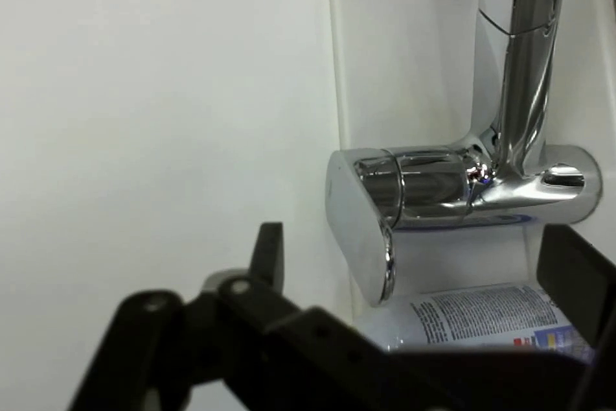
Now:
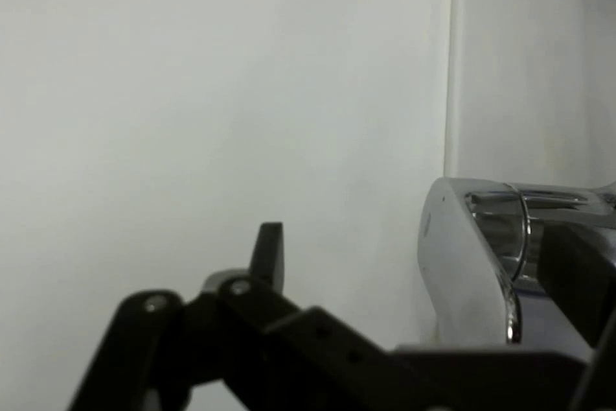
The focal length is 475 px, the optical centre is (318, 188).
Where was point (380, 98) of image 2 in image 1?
[278, 86]
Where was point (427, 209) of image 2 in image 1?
[327, 176]
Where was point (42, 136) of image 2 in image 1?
out of view
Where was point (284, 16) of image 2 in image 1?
[183, 20]
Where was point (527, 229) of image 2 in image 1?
[402, 182]
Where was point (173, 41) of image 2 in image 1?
[83, 53]
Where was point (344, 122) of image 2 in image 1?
[250, 109]
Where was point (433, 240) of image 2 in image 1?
[335, 201]
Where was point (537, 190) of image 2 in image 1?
[407, 152]
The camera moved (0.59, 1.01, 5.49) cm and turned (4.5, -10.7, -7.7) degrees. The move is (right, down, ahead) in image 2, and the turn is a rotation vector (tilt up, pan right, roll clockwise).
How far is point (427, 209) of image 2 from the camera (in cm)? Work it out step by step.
Same point in image 1: (327, 176)
Lens distortion: small
Without the rotation = (327, 176) rotated by (-4.5, 10.7, 7.7) degrees = (416, 221)
Shift in y = 221 - 209 = 12 px
Pixels from centre = 221 - 188 = 33 px
Depth = (focal length * move down - pixels from centre * move ahead) / shift = (475 * 1.01 - 33 * 5.49) / 12 = (479.75 - 181.17) / 12 = 298.58 / 12 = 24.9 cm
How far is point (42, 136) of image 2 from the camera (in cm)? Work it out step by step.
Same point in image 1: out of view, so can't triangulate
Depth: about 27.4 cm
